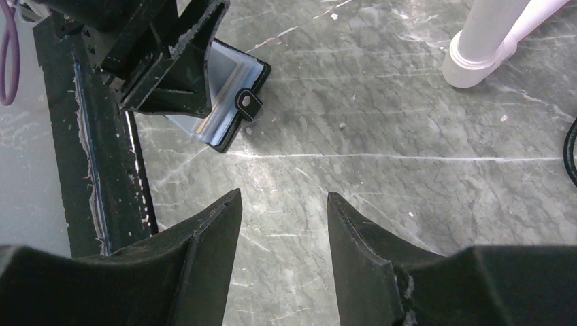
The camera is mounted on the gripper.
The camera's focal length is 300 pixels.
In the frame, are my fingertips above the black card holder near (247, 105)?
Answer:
No.
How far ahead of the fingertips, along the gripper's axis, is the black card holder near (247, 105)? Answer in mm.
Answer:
The fingertips would draw level with the black card holder after a forward move of 136 mm.
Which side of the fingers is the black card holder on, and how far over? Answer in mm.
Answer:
With respect to the gripper tips, the lateral displacement of the black card holder is 38 mm left.
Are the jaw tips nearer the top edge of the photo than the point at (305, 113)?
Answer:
No.
